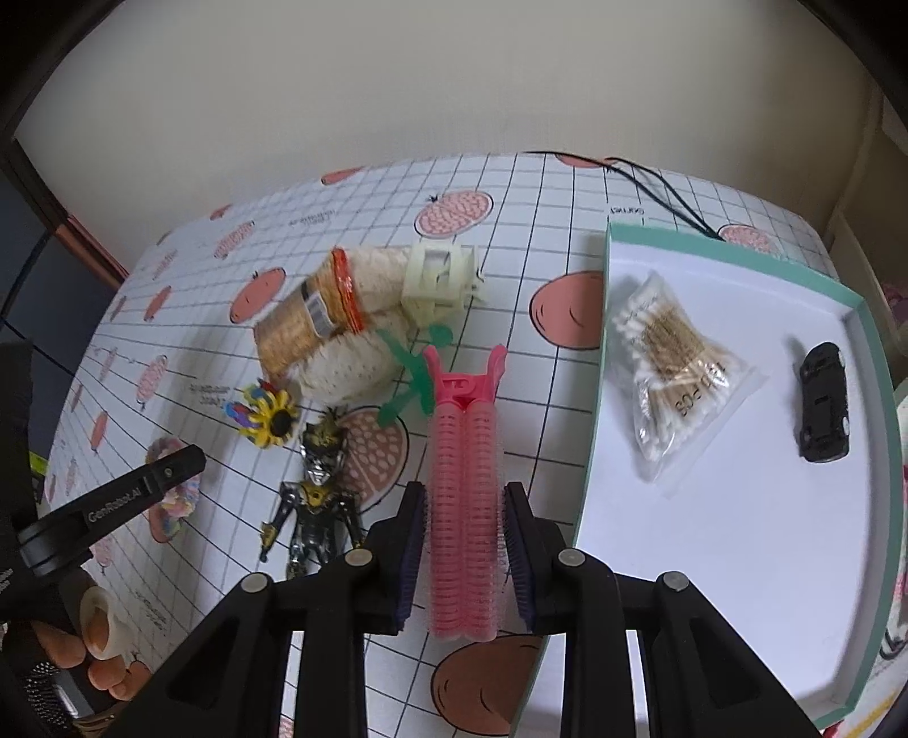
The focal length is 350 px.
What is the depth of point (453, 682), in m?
0.128
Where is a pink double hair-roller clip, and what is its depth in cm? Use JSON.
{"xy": [465, 485], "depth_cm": 11.4}
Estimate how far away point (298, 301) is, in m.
0.175
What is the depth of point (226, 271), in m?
0.311
